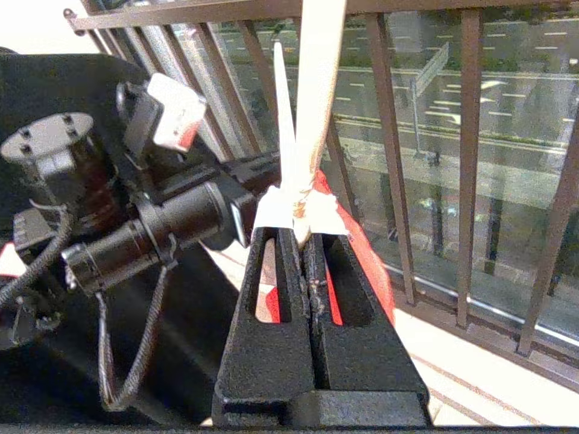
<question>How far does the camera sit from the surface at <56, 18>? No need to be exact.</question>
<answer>Roughly 1039 mm from the viewpoint.</answer>
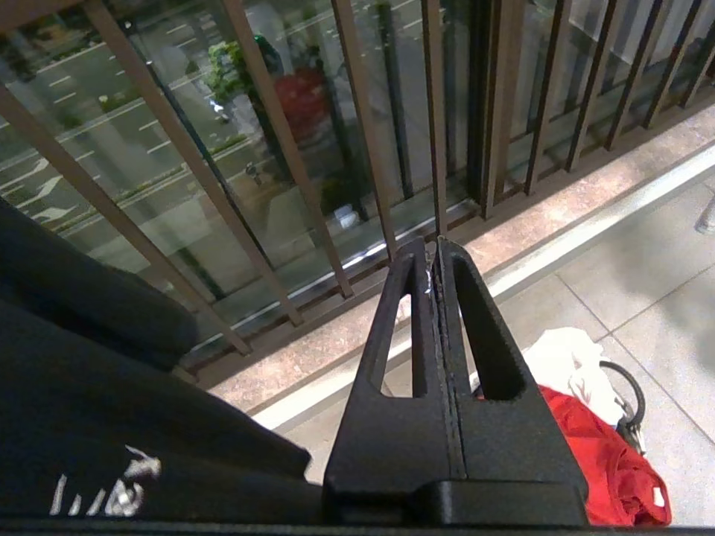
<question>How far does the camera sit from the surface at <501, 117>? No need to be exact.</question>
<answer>Roughly 885 mm from the viewpoint.</answer>
